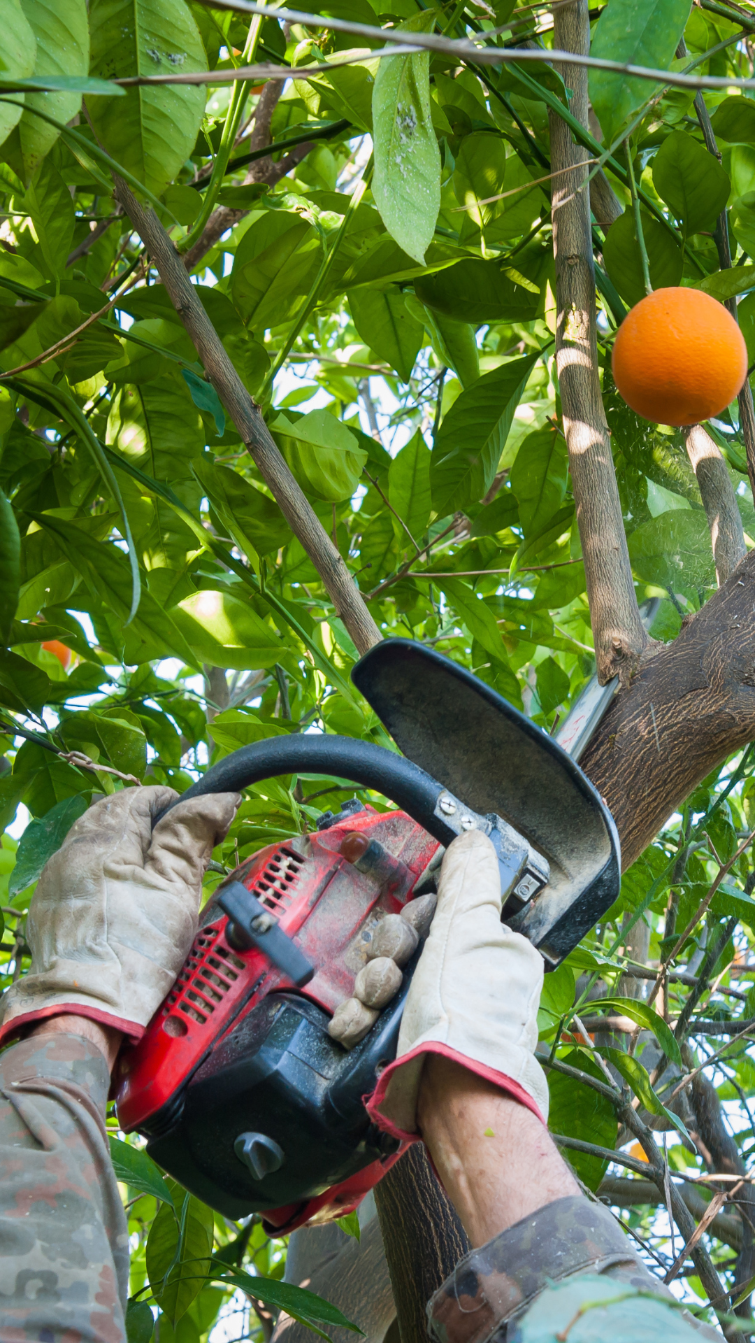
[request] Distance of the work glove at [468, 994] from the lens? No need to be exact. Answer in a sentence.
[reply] In this image, the depth of the work glove at [468, 994] is roughly 844 mm.
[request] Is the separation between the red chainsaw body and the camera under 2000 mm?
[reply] Yes.
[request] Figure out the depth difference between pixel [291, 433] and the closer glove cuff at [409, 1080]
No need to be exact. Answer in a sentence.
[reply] From the camera, pixel [291, 433] is more distant than the glove cuff at [409, 1080] by 398 mm.
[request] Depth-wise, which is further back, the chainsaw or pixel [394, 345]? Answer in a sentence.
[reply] Of the chainsaw and pixel [394, 345], the camera is farther from pixel [394, 345].
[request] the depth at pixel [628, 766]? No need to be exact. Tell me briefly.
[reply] From the lens, pixel [628, 766] is about 1098 mm away.
